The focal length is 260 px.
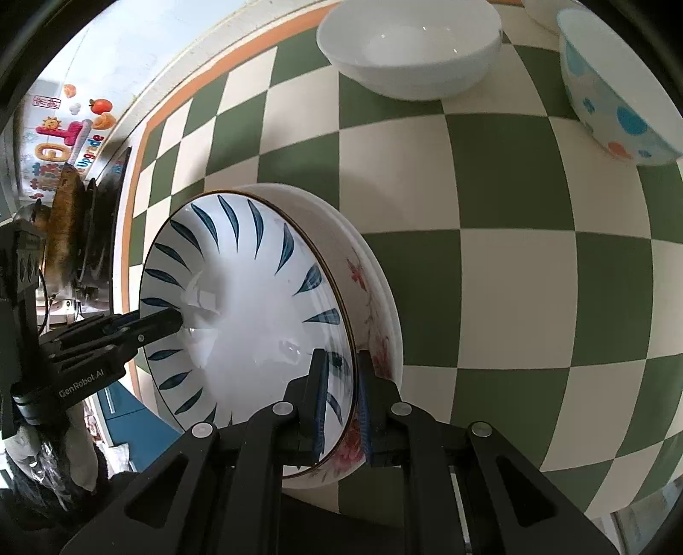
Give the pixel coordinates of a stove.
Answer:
(106, 235)

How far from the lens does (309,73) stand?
177mm

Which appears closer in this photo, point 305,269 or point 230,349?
point 305,269

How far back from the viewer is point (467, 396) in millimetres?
136

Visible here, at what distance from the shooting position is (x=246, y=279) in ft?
0.557

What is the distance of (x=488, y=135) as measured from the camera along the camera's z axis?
124 millimetres

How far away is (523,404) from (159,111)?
0.613 m

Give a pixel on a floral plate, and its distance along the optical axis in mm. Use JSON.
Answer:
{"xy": [376, 307], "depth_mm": 117}

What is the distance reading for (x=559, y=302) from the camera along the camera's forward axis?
11.2 cm

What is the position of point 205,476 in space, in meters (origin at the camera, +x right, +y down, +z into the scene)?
(-0.035, 0.048, 0.050)

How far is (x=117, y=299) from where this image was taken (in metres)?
0.360

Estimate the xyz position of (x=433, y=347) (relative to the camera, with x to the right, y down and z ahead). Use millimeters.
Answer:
(55, 34, 145)

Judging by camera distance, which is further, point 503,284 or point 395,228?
point 395,228

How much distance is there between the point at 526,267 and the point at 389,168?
102mm

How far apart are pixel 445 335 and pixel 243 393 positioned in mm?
144

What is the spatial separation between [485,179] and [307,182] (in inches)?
4.69

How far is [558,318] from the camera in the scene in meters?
0.112

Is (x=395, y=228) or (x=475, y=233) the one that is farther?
(x=395, y=228)

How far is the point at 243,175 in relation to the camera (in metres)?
0.206

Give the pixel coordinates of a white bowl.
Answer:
[410, 46]
